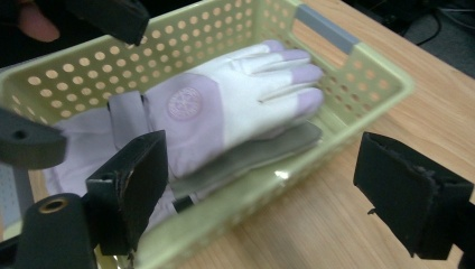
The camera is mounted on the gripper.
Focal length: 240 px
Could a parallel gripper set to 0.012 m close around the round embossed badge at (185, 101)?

No.

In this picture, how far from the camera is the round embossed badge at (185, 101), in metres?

0.201 m.

